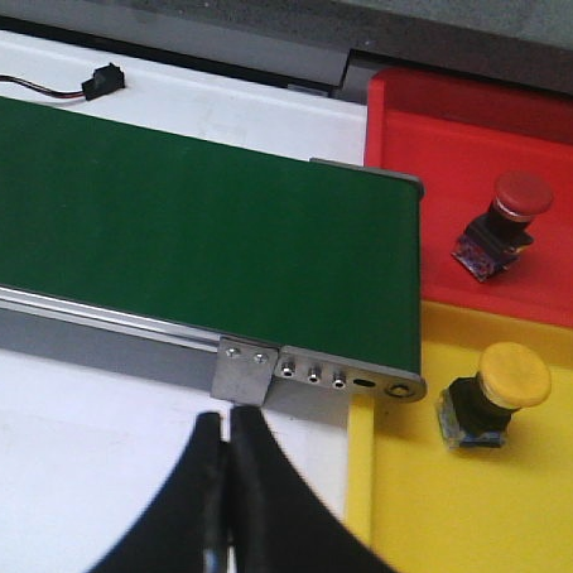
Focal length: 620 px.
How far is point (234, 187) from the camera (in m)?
0.398
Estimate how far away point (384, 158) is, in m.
0.533
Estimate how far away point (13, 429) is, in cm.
36.3
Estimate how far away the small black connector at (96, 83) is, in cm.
54.8
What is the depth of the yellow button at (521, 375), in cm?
32.3
